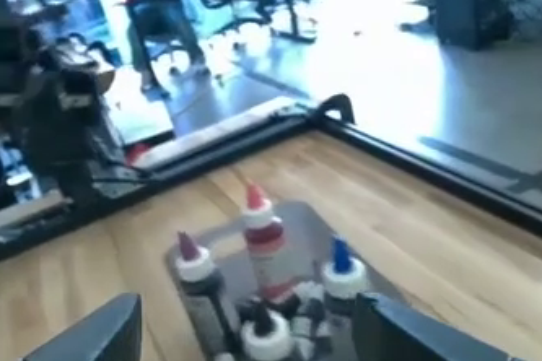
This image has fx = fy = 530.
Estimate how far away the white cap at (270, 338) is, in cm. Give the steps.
Real size ≈ 2.8 cm
Endpoints: (247, 349), (288, 330)
Apparent size = √((288 − 247)² + (349 − 330)²) = 45 px
Depth = focal length × real size / apparent size = 530 × 2.8 / 45 = 33.0 cm
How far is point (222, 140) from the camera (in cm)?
84.1
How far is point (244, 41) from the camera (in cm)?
460.1
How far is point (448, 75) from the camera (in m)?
3.146
